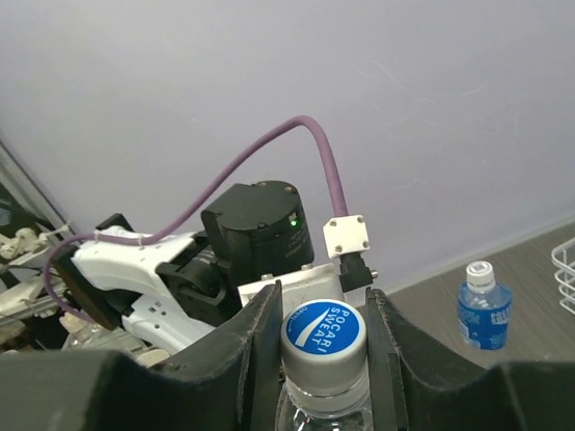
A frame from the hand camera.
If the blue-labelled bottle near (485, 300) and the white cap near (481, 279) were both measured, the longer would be the blue-labelled bottle.
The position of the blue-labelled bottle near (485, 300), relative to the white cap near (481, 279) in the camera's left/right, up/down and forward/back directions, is 0.6 cm right, 2.4 cm down and 0.2 cm forward.
